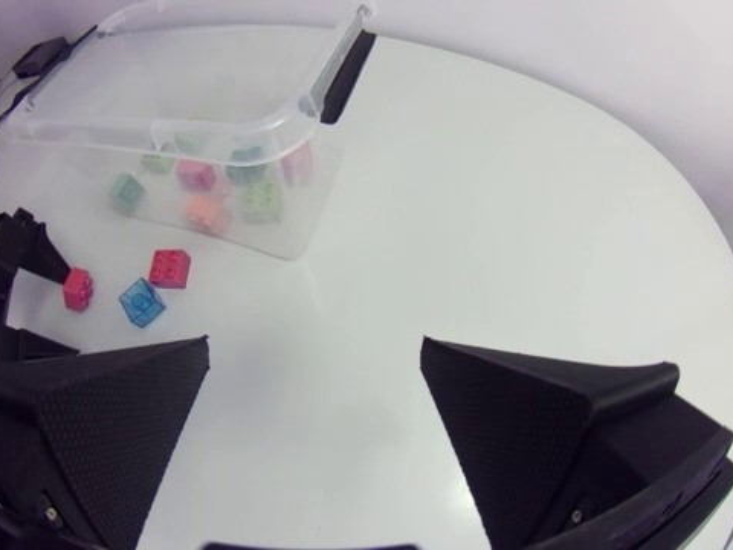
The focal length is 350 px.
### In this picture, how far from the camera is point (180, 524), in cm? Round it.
Measured from the camera, point (180, 524) is 20 cm away.

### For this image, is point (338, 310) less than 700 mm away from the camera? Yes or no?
yes

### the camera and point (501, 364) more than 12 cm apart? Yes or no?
no

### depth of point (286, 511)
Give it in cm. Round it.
From the lens, point (286, 511) is about 22 cm away.

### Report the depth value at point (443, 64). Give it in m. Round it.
In this image, the depth of point (443, 64) is roughly 0.43 m.

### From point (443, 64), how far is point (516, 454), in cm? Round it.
The straight-line distance between point (443, 64) and point (516, 454) is 51 cm.

